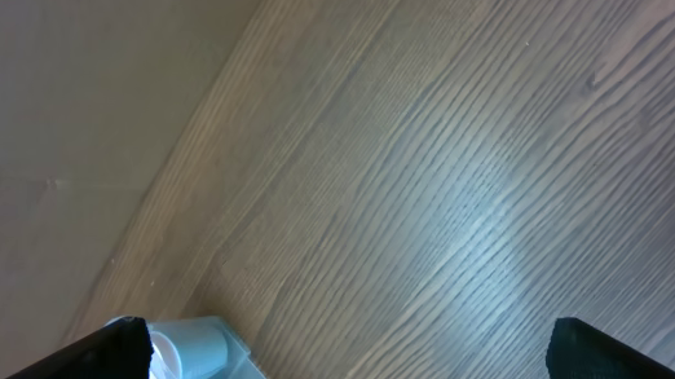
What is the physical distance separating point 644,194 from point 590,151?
2.09 inches

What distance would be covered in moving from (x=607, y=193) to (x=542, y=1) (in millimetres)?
183

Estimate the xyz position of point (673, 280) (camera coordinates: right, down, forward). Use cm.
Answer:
(26.5, 7.1, 32.4)

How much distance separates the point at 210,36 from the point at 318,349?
1.283 ft

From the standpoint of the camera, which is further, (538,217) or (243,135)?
(243,135)

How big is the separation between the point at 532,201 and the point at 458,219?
6.7 centimetres

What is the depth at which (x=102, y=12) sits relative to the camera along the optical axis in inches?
16.25

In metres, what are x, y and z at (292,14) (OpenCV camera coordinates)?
(-0.053, -0.210, 0.503)

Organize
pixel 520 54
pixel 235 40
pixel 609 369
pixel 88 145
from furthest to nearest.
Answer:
pixel 235 40 → pixel 88 145 → pixel 520 54 → pixel 609 369

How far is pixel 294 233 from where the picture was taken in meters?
0.48

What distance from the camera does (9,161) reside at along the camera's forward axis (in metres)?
0.43

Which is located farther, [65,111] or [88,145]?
[88,145]

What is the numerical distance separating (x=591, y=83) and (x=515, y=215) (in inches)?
5.17

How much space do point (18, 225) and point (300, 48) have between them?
38.6cm

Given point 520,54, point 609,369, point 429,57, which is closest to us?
point 609,369

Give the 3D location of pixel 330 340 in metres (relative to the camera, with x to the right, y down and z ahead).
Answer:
(-0.007, 0.163, 0.452)

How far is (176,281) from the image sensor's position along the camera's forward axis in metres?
0.56

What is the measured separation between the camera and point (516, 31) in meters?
0.39

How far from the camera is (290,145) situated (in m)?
0.49

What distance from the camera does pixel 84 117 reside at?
1.522ft

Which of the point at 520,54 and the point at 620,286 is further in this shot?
the point at 520,54

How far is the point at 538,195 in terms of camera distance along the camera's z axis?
1.219 feet

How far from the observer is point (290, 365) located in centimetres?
47.1
